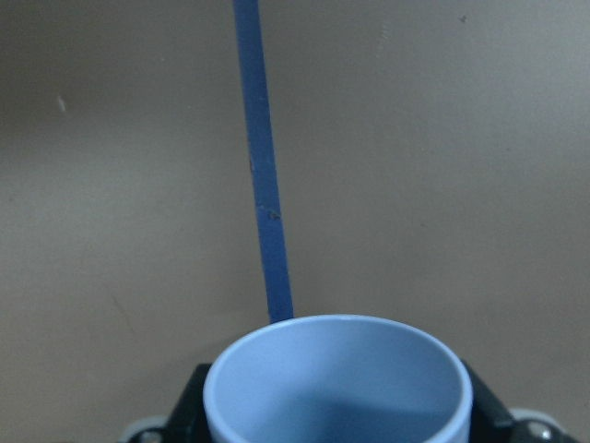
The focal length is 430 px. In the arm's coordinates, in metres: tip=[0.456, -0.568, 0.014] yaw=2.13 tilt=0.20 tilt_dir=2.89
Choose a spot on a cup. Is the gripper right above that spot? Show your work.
Cup: pixel (318, 378)
Where the gripper would land: (328, 377)
Error right in the picture: about -0.004 m
Error up in the picture: about 0.000 m
Picture right, in the arm's axes = (cos(yaw), sin(yaw)) = (cos(2.13), sin(2.13)) = (-0.531, 0.848)
Picture up, in the arm's axes = (-sin(yaw), cos(yaw)) = (-0.848, -0.531)
Move = error right * picture right + error up * picture up = -0.004 * (-0.531, 0.848) + 0.000 * (-0.848, -0.531) = (0.002, -0.003) m
New position = tip + move = (0.456, -0.568) + (0.002, -0.003) = (0.458, -0.571) m
Distance to move = sqrt(0.002^2 + (-0.003)^2) = 0.004 m
Lined up (within 0.02 m)? 0.004 < 0.02, so yes
